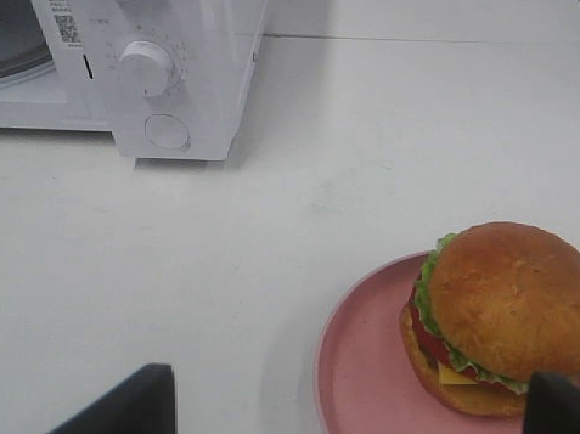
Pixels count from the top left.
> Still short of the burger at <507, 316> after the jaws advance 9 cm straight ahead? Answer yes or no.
Yes
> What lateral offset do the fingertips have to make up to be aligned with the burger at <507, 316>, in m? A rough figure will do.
Right: 0.08 m
